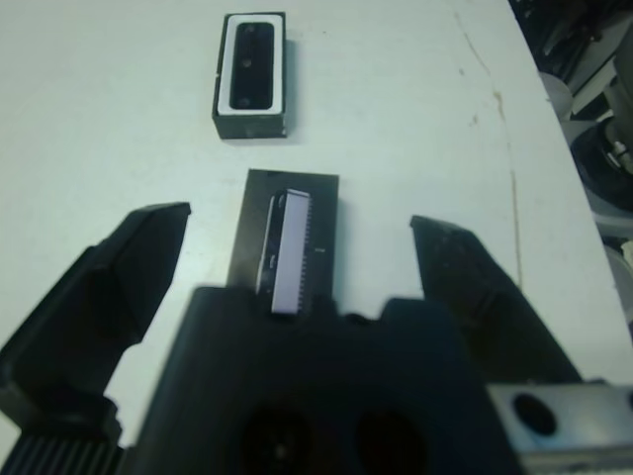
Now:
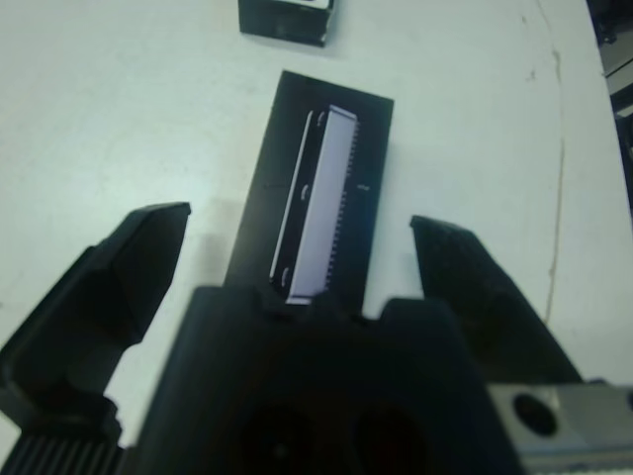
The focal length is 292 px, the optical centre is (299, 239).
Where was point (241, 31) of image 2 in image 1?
[220, 137]
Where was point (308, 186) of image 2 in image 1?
[274, 256]
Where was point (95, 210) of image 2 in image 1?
hidden
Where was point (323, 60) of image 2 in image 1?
[287, 148]
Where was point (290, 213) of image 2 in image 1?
[261, 280]
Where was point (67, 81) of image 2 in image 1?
[95, 199]
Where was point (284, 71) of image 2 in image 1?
[250, 170]
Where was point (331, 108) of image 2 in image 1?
[288, 191]
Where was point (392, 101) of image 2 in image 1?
[337, 176]
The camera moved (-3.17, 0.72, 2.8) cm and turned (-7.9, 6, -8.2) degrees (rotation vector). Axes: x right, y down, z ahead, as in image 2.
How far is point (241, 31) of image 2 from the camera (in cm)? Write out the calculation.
In image 1: (220, 137)
Lens distortion: small
With the camera's turn undone = (220, 137) rotated by (7.9, -6, 8.2) degrees = (200, 71)
Disparity in x = 200 - 241 = -41 px
Pixels from centre = 200 - 299 = -99 px
Depth = (focal length * move right - pixels from centre * move ahead) / disparity = (292 * (-3.17) - (-99) * 2.8) / (-41) = (-925.64 - (-277.2)) / (-41) = -648.44 / (-41) = 15.8 cm
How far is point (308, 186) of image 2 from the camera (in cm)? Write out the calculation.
In image 1: (274, 256)
Lens distortion: small
With the camera's turn undone = (274, 256) rotated by (7.9, -6, 8.2) degrees = (243, 210)
Disparity in x = 243 - 308 = -65 px
Pixels from centre = 243 - 299 = -56 px
Depth = (focal length * move right - pixels from centre * move ahead) / disparity = (292 * (-3.17) - (-56) * 2.8) / (-65) = (-925.64 - (-156.8)) / (-65) = -768.84 / (-65) = 11.8 cm
